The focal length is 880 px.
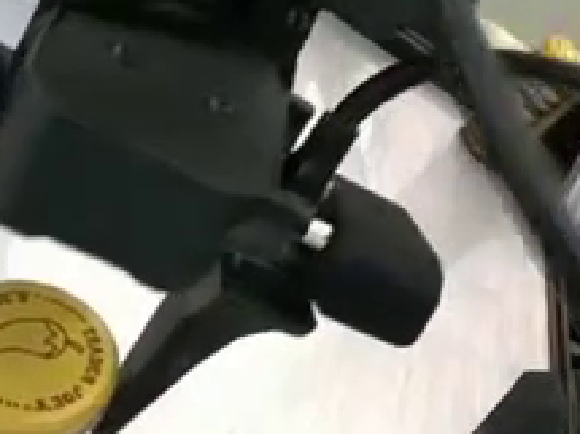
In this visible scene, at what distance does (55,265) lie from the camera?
0.41m

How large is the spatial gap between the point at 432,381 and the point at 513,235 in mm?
183

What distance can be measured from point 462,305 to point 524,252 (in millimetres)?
104

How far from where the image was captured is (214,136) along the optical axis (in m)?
0.18

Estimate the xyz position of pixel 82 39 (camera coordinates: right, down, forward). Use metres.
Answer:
(-0.037, -0.033, 0.176)

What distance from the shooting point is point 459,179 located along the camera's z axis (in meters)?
0.64

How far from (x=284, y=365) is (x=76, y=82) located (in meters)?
0.30

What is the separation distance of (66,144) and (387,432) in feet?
1.06

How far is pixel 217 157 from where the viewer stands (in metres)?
0.17

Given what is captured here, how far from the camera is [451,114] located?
695mm

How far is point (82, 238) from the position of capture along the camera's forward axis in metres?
0.18

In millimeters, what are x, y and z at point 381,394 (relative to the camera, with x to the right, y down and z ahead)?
(50, 96, 468)

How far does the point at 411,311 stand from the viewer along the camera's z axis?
0.24 meters

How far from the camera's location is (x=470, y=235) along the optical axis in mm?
604

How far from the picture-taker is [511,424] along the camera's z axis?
84mm

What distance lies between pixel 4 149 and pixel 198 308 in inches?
3.49

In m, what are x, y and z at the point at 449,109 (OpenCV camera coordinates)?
(0.129, -0.087, 0.698)
